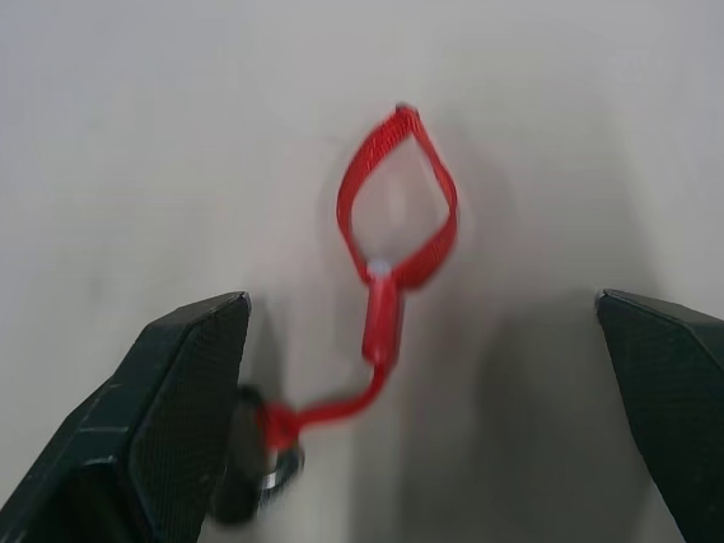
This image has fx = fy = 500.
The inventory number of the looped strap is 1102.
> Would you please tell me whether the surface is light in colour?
Yes, the surface is light in colour.
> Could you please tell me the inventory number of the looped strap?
The inventory number of the looped strap is 1102.
> Given the red keychain at (386,249) and the surface at (636,528), return the one closer to the camera.
surface at (636,528)
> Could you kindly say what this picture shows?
The picture shows a looped red strap, which looks like a keychain, lying on a pale surface between two dark gripper fingers.
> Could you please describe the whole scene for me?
A red strap with a loop at the top lies on a plain, pale surface, with a blurry dark and shiny piece attached at its lower end. Two dark gripper fingers reach in from the lower left and right edges. Soft shadows fall across the surface.
